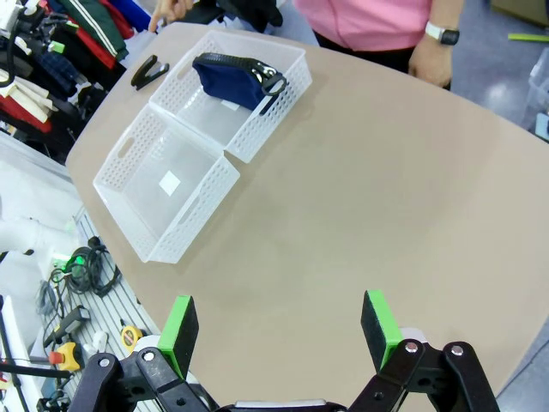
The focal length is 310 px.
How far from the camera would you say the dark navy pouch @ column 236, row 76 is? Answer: 514 millimetres
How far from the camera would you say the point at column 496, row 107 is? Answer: 1207 millimetres
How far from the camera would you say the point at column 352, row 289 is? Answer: 385 millimetres
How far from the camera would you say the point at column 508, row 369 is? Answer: 264 millimetres
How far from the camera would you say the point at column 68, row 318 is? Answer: 755 millimetres
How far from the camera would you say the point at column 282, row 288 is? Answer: 427 millimetres
